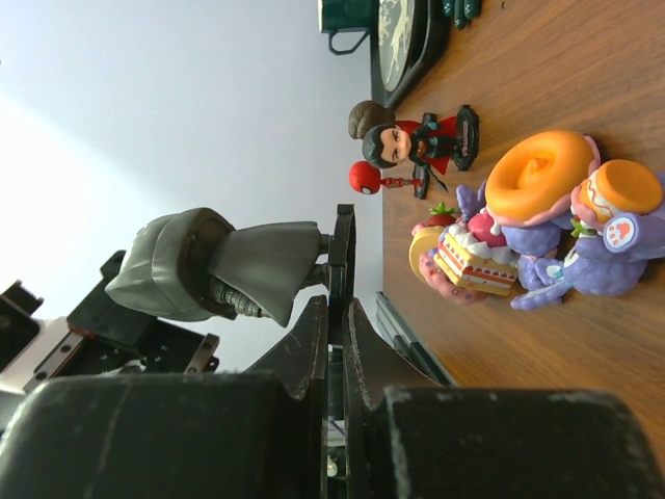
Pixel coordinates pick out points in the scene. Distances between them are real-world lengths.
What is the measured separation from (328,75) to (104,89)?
0.415 m

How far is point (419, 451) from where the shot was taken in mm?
30

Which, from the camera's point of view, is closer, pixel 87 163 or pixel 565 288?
pixel 565 288

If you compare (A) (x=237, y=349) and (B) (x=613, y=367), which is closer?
(B) (x=613, y=367)

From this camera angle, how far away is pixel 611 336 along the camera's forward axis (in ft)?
0.670

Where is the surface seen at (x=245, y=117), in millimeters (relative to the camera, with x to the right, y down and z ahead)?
(-181, -262, 775)

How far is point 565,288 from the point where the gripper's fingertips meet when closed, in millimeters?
124

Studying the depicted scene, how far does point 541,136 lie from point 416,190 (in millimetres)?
314

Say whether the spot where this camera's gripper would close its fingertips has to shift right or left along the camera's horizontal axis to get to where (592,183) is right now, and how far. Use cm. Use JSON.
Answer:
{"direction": "right", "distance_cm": 10.1}

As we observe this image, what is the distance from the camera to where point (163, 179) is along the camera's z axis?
77.8 cm

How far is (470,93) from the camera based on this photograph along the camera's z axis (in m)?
0.364

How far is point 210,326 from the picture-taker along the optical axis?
2.729ft

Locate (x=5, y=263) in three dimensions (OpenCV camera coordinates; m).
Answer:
(-0.642, 0.015, 0.773)

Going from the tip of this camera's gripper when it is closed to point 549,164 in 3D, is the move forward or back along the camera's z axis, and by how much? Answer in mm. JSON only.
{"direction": "forward", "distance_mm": 61}

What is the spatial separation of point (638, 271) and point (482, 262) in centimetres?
10.4

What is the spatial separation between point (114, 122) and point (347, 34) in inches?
18.29

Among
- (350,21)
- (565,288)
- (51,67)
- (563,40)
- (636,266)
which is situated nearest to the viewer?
(636,266)

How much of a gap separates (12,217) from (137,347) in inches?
27.93

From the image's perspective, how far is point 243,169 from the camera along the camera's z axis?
790mm

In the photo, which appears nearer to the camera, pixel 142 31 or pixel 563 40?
pixel 563 40

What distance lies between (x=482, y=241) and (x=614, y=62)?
119mm

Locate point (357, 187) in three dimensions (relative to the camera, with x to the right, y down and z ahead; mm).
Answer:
(21, -84, 502)

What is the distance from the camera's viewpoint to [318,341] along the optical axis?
9.9 centimetres

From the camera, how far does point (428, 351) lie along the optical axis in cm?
52.3

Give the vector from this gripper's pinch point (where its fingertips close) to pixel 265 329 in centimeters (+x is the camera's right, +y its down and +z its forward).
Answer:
(-15.4, 13.3, 69.3)

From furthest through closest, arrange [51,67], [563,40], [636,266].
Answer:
1. [51,67]
2. [563,40]
3. [636,266]

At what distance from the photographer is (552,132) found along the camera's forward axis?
0.709ft
